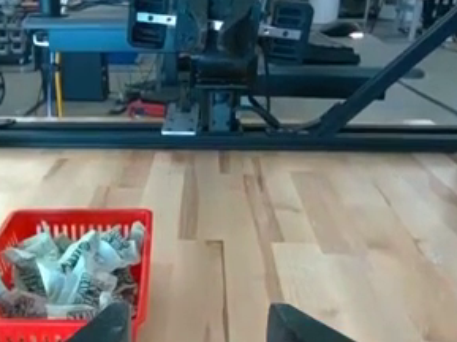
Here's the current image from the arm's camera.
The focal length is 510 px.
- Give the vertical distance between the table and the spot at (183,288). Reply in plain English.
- Relative to the table, the height of the spot at (183,288) is 27 mm.
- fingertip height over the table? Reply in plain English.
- To bring its tips level with the table, the hand must descend 158 mm.
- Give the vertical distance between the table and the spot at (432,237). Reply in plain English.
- Relative to the table, the height of the spot at (432,237) is 0 mm.
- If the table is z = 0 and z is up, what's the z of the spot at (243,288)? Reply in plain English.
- Measured up from the table, the spot at (243,288) is at 25 mm.
